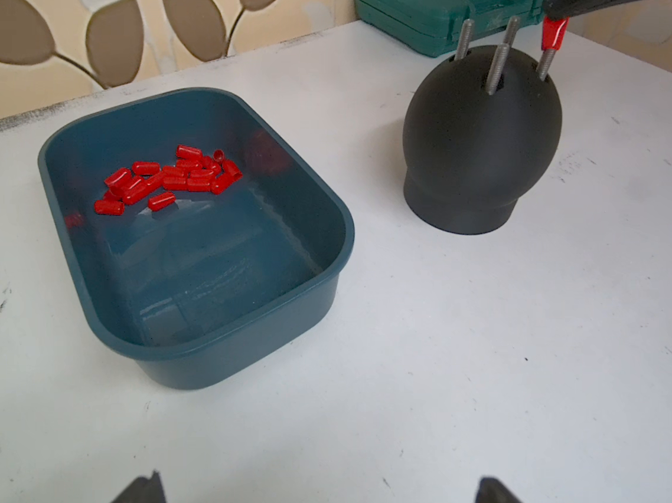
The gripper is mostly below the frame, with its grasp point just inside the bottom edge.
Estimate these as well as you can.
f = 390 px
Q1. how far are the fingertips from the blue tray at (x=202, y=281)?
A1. 230 millimetres

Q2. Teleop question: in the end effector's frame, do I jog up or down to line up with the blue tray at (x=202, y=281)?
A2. down

